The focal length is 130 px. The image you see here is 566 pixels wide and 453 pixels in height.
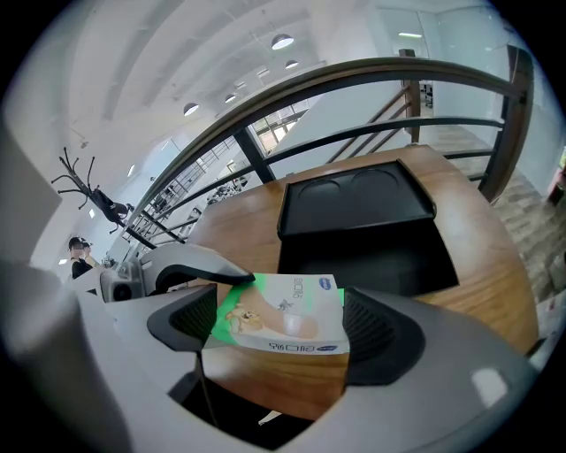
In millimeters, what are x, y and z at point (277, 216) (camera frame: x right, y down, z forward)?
(-11, -17, 369)

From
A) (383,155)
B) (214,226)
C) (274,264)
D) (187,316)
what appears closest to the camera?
(187,316)

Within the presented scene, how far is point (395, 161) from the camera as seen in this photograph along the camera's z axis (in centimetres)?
20.1

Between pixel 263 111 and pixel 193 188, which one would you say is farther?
pixel 193 188

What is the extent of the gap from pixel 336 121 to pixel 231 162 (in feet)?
16.837

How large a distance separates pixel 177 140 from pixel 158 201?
2.480 metres

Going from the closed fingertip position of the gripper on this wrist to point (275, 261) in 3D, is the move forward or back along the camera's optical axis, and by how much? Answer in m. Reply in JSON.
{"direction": "forward", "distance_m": 0.172}

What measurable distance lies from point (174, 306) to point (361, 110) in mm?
2144

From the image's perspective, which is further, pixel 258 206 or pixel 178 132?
pixel 178 132

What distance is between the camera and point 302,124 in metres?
1.539

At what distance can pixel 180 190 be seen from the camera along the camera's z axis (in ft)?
14.415

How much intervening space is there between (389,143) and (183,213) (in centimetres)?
623.1

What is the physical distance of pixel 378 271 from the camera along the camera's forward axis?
0.544ft

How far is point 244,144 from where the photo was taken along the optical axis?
1.612 feet

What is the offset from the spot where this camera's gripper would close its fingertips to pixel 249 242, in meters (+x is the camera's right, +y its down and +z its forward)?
(-0.077, 0.001, 0.244)

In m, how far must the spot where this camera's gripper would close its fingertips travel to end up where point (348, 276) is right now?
0.135

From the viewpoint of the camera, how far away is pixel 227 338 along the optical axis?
68 mm

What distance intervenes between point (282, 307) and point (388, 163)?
0.303 meters

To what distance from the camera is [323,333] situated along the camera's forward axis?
0.068 meters

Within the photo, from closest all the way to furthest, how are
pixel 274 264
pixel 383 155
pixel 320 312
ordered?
1. pixel 320 312
2. pixel 274 264
3. pixel 383 155

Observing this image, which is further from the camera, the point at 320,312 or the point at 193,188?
the point at 193,188

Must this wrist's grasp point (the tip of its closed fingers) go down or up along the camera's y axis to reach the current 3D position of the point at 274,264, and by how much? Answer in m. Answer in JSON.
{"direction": "down", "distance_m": 0.035}

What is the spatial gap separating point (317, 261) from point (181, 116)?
237.21 inches

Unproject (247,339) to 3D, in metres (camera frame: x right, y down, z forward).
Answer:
(-0.022, 0.074, 0.068)

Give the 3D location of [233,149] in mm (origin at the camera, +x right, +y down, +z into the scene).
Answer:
(-2098, -3208, 5338)

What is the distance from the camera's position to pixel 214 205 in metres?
0.627

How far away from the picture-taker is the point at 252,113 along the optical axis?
0.371 m
